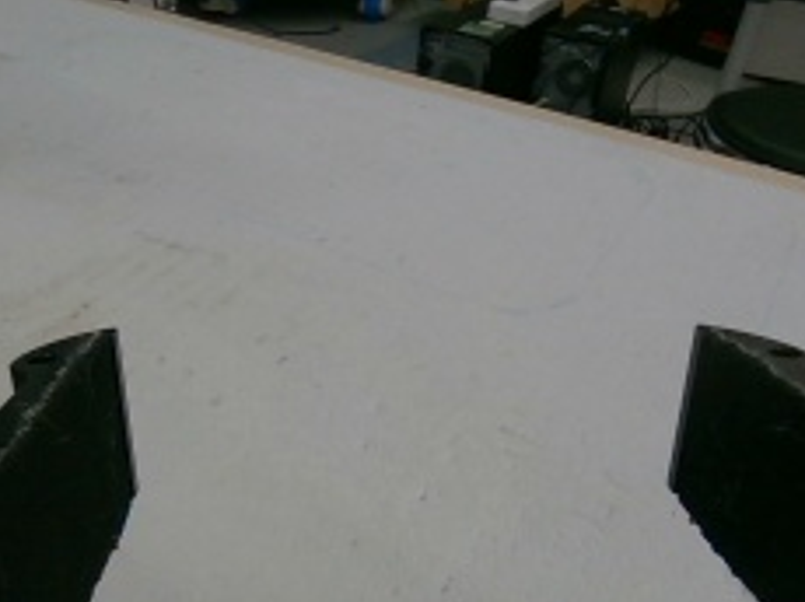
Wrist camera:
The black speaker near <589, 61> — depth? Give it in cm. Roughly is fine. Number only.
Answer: 162
